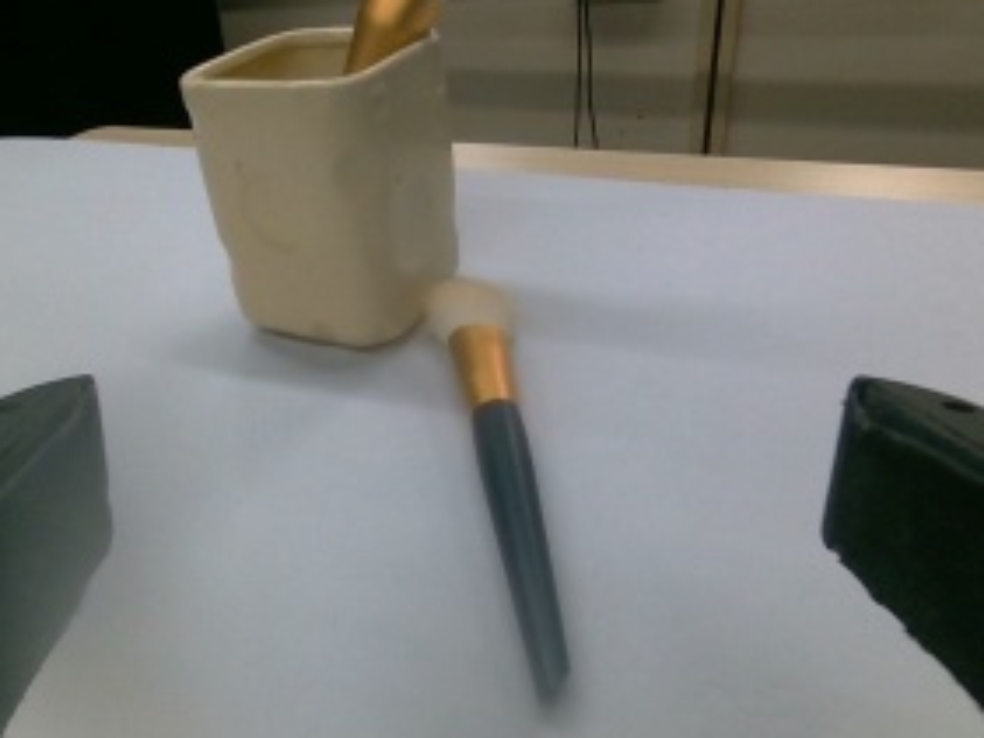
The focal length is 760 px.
If you covered the right half of this photo with your hand, would most of the cream square cup still be visible?
yes
Would shoving the cream square cup rightward bring it closer to the middle of the picture?
yes
